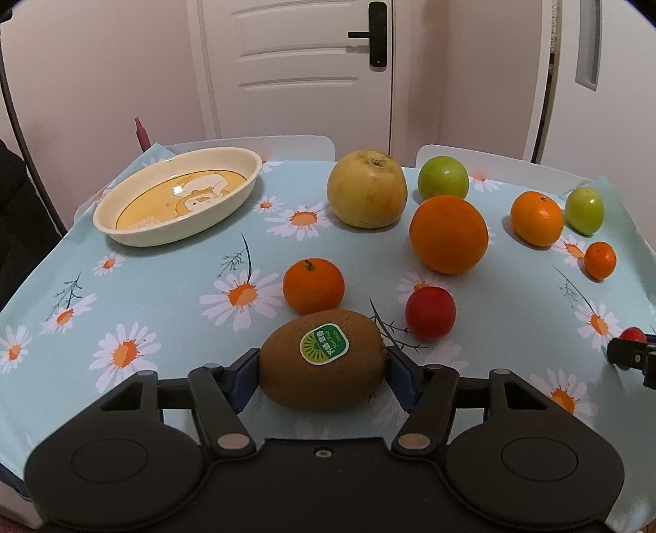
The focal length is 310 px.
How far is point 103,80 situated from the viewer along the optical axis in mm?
574

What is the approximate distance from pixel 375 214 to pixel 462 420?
6.62 inches

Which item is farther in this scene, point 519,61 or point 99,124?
point 99,124

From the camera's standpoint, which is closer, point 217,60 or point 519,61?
point 519,61

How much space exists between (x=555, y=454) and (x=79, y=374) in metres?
0.255

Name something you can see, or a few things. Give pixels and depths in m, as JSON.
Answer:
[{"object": "small mandarin", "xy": [314, 285], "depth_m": 0.181}, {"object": "large orange", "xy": [449, 234], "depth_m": 0.191}, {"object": "kiwi", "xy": [322, 365], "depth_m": 0.123}, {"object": "red tomato", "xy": [431, 312], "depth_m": 0.165}, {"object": "cream oval dish", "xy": [181, 197], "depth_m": 0.321}, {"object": "table", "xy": [172, 287], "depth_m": 0.220}]

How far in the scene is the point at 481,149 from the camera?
564mm

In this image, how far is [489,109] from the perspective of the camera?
48.9 centimetres

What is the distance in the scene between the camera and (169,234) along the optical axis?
0.236m

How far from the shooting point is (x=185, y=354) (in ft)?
0.578

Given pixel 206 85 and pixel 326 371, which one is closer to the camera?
pixel 326 371

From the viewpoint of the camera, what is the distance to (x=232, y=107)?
112.1 cm

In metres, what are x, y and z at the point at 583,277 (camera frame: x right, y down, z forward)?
(0.244, -0.006, 0.211)

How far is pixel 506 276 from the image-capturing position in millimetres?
217

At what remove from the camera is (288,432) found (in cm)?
14.1

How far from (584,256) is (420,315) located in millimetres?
208

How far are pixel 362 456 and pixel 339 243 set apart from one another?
0.206 metres

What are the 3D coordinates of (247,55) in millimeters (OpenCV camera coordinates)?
(-308, -922, 950)
